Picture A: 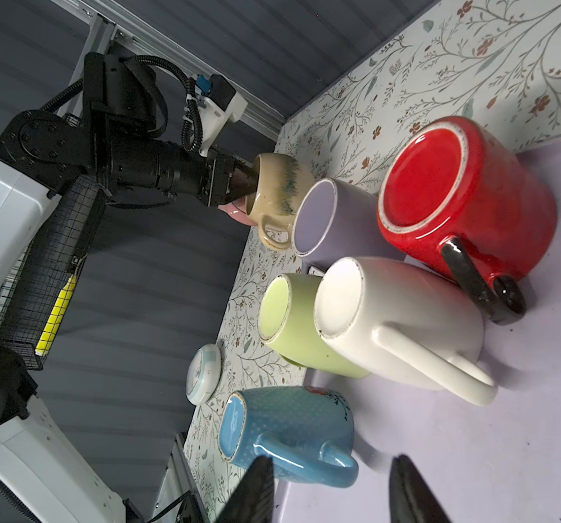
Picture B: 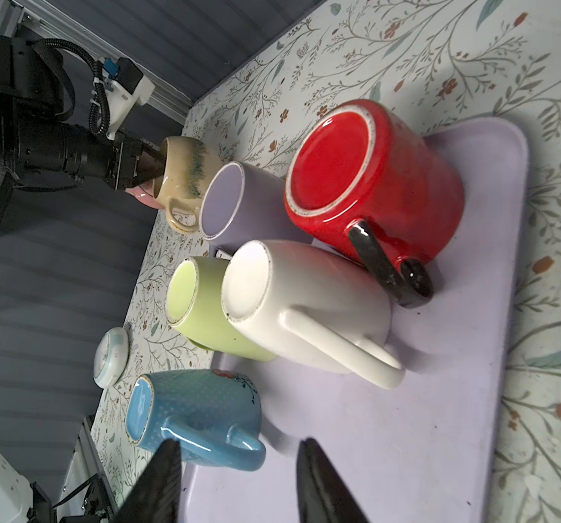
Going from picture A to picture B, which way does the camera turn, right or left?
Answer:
Right
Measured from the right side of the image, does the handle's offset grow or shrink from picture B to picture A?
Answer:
Shrink
